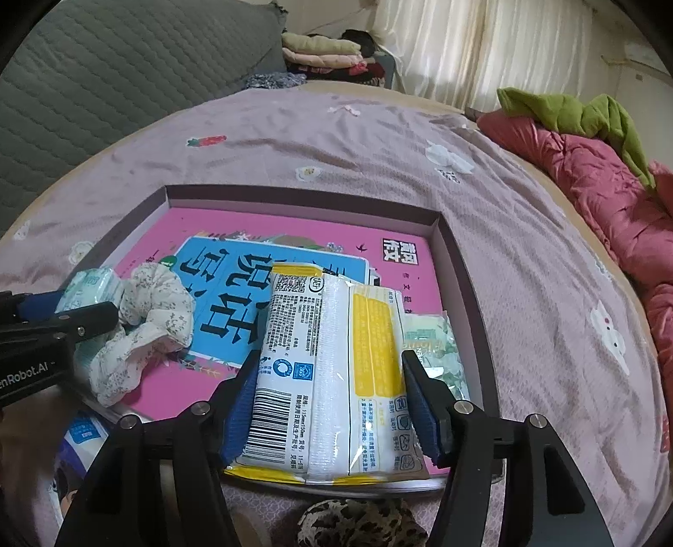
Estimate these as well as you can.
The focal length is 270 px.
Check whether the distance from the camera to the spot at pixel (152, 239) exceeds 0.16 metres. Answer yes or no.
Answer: yes
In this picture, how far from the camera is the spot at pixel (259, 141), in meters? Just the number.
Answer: 0.373
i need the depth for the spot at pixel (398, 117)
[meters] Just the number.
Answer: 0.592
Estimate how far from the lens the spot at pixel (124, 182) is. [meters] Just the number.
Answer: 0.288
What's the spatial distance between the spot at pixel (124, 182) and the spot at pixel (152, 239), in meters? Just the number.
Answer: 0.188
